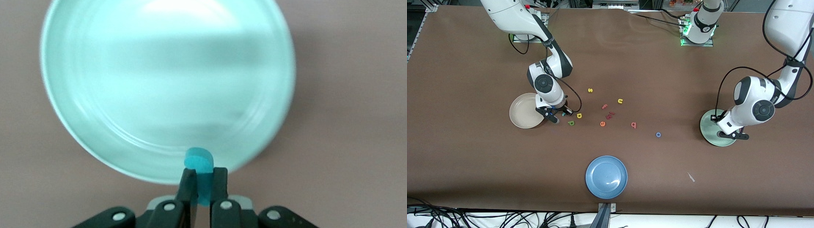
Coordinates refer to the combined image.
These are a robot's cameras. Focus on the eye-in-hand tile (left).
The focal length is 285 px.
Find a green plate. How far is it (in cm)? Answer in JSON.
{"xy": [88, 44], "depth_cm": 23.9}
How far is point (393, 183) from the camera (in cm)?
27.2
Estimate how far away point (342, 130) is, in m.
0.259
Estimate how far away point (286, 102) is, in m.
0.227
